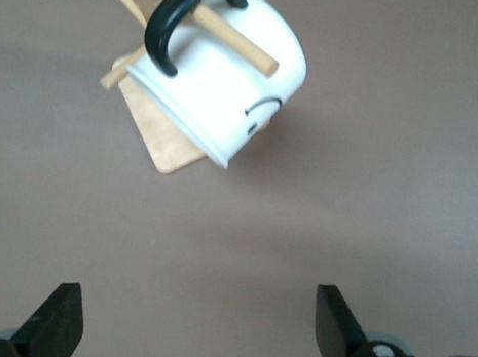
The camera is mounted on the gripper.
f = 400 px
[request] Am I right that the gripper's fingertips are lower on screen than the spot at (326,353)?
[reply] No.
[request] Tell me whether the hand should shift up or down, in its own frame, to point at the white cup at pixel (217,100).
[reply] Up.
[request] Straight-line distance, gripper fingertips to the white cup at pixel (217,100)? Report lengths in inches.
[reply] Roughly 4.7 in.
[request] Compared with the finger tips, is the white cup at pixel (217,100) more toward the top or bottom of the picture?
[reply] Top.
